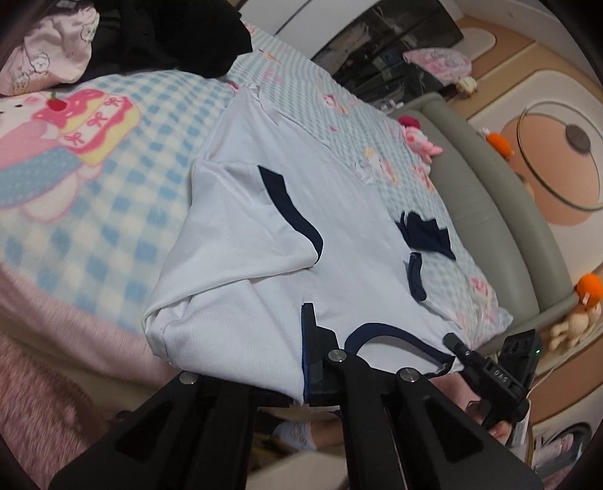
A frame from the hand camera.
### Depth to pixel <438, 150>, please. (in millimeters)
965 millimeters, roughly.

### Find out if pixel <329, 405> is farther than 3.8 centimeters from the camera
Yes

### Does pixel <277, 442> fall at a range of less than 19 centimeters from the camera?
No

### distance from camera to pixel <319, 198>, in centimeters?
That's 32.2 centimeters.

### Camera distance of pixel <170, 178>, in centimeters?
Maybe 17.9 centimeters.

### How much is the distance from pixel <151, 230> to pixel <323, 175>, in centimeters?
Around 28.3 centimeters, point to point.

